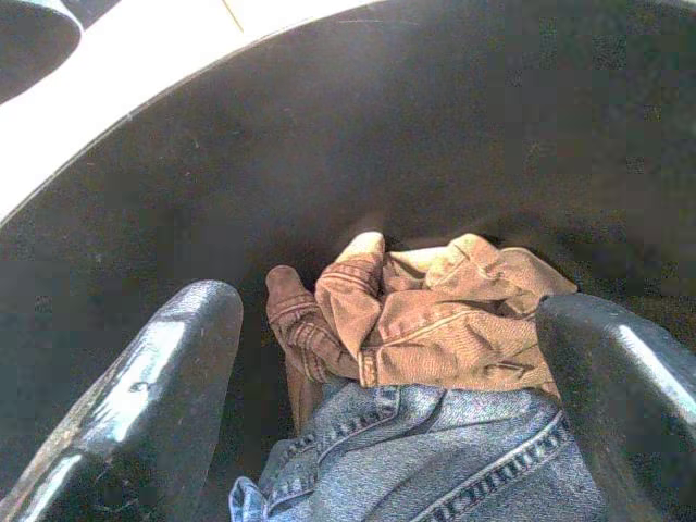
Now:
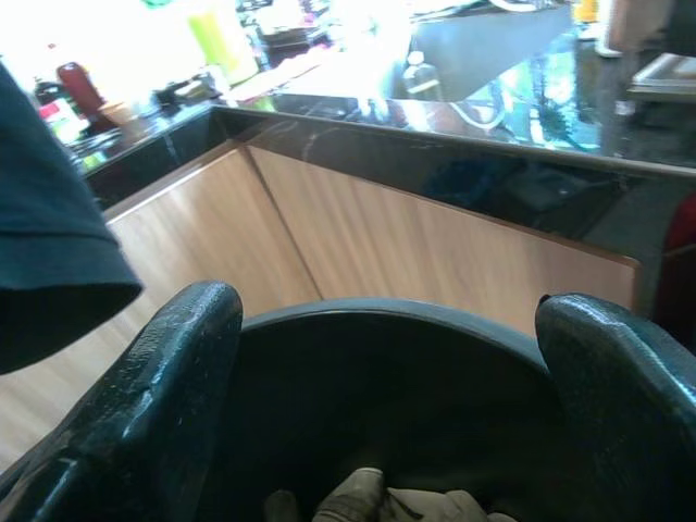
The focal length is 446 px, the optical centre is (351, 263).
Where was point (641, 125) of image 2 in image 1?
out of view
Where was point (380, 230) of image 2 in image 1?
hidden
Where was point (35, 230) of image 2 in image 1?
out of view
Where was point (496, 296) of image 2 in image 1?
hidden
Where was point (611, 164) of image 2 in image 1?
out of view
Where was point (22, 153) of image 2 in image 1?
out of view
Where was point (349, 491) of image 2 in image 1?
[350, 255]
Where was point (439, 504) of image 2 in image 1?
[443, 255]
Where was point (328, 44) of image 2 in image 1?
out of view
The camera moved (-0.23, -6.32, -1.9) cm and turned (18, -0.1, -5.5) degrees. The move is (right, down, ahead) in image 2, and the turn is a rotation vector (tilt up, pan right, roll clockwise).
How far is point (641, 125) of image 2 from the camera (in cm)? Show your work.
Same point in image 1: out of view, so can't triangulate
Estimated depth ≈ 37.4 cm
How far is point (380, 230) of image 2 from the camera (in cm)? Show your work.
Same point in image 1: hidden, so can't triangulate
Estimated depth ≈ 82.3 cm
